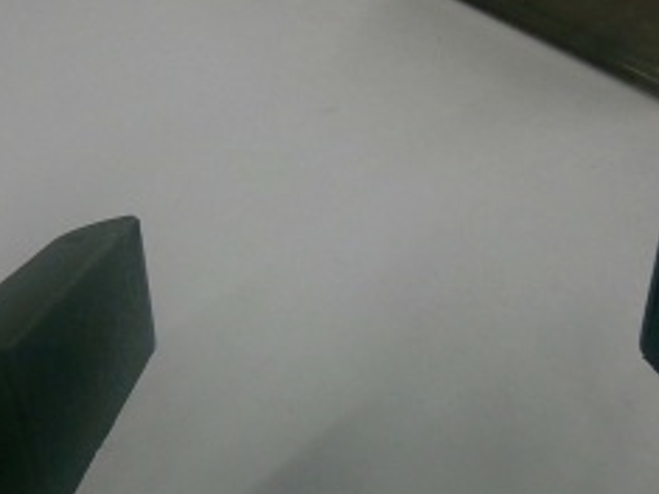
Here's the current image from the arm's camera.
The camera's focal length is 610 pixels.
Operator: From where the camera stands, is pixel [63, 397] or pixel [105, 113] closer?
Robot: pixel [63, 397]
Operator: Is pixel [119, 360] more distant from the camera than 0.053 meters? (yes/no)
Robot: yes
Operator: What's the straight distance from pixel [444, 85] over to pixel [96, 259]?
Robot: 0.145 meters
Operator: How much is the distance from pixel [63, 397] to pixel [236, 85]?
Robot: 0.156 meters
